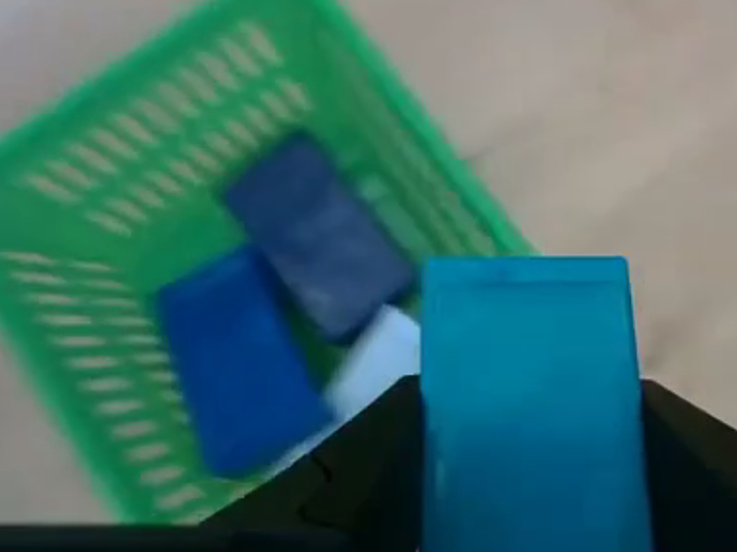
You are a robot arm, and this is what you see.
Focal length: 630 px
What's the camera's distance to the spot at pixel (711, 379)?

7.4 inches.

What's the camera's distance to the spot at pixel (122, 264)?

8.6 inches.

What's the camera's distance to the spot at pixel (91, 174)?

7.3 inches.

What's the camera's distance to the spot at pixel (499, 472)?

3.5 inches.

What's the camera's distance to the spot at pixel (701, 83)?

8.0 inches.

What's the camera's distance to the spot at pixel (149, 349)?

7.9 inches.

